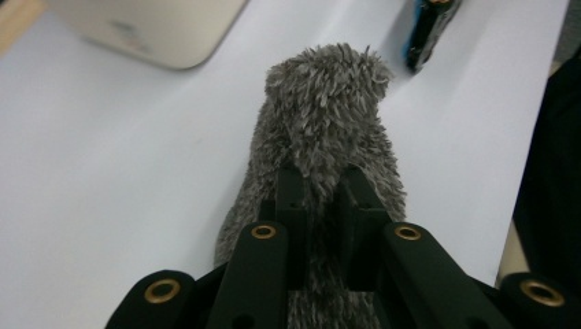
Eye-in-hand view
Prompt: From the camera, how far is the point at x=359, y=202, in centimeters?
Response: 8.1 cm

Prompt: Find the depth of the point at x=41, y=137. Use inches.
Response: 11.1 in

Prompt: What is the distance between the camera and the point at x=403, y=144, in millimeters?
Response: 251 mm

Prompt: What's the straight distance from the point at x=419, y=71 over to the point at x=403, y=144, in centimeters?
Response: 7.5 cm

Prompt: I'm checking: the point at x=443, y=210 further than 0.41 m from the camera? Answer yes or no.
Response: No

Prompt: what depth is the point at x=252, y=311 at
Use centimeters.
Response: 4.9 cm

